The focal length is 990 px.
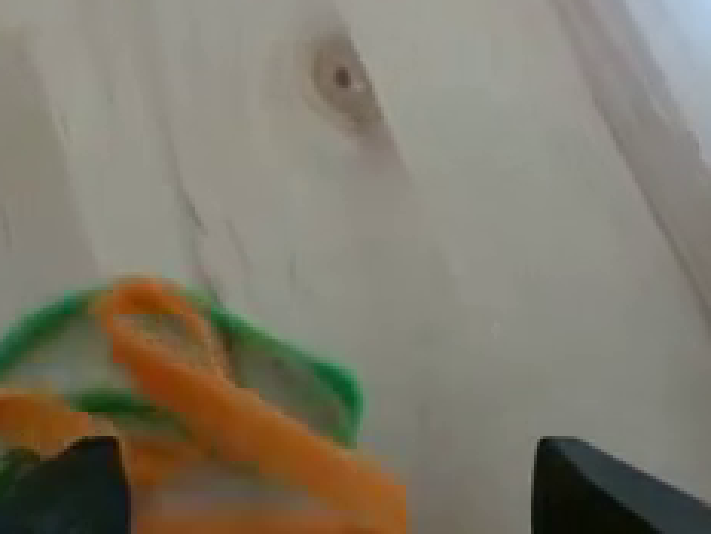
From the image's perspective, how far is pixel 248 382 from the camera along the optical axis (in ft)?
0.399

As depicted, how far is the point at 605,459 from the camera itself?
10.2 centimetres

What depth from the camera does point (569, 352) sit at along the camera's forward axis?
0.133 metres

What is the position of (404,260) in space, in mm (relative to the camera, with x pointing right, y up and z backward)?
(6, 1, -133)

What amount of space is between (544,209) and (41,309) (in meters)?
0.069

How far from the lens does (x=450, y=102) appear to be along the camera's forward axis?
0.144m

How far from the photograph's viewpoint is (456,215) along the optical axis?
13.7cm

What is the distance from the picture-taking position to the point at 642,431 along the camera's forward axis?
13.0 cm

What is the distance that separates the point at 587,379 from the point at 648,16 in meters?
0.061

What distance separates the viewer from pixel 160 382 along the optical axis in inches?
4.55

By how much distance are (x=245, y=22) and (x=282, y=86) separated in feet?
0.037

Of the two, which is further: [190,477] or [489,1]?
[489,1]

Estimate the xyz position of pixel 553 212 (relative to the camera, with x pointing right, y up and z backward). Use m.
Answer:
(0.027, 0.007, -0.141)

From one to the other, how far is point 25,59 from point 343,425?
2.56 inches

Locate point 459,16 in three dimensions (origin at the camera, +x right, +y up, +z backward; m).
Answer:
(0.015, 0.037, -0.151)

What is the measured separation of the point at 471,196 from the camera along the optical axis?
0.139 metres

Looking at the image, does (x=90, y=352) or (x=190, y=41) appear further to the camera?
(x=190, y=41)

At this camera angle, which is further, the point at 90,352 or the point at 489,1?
the point at 489,1

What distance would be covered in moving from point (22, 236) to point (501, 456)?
0.216 feet

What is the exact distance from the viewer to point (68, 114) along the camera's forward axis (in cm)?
13.1

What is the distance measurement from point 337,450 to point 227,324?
0.83 inches
